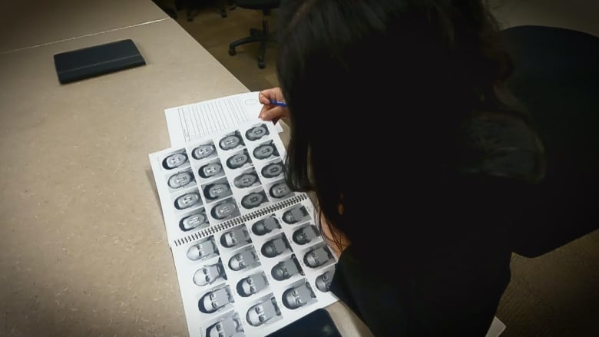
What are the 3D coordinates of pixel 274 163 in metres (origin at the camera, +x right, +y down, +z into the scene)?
(-0.04, -0.01, 0.73)

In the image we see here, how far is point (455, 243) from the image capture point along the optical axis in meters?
0.48

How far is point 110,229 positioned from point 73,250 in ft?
0.19

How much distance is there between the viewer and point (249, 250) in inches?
23.5

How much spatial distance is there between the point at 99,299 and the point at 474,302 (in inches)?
19.4

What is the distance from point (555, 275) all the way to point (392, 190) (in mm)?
1051

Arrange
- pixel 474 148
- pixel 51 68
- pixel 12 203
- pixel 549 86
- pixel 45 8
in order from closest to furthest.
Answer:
pixel 474 148, pixel 12 203, pixel 549 86, pixel 51 68, pixel 45 8

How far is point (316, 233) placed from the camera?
62 cm

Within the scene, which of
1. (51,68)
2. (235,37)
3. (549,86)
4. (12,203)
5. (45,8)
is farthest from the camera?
(235,37)

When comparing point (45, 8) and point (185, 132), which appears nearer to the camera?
point (185, 132)

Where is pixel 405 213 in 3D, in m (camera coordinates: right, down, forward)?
(0.13, 0.05, 0.48)

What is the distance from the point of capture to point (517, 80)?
2.91ft

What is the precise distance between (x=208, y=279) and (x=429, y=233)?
30 cm

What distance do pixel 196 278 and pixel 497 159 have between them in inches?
16.7

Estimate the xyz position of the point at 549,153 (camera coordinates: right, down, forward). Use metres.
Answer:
(0.51, -0.03, 0.82)

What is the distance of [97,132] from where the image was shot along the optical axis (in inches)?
33.0

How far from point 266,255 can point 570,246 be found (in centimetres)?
118

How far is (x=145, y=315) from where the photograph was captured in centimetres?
54

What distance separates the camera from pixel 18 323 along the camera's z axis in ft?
1.76

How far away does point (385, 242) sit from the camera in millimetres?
498

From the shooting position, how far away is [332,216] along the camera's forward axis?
533mm

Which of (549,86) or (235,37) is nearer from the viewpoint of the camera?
(549,86)

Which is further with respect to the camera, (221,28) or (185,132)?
(221,28)
